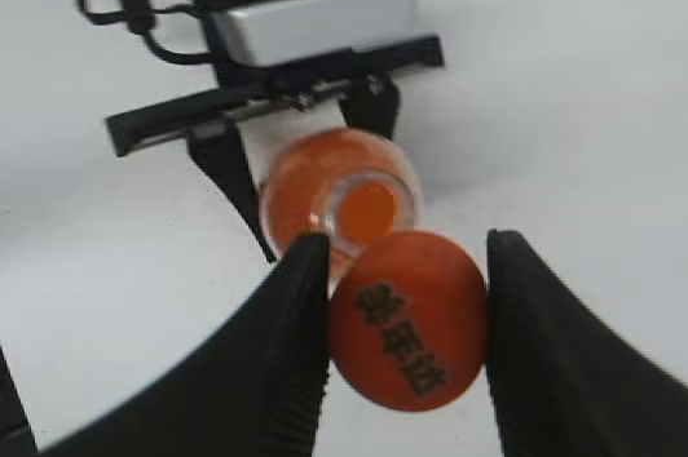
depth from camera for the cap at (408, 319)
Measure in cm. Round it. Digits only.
10
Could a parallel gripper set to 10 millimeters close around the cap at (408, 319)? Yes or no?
No
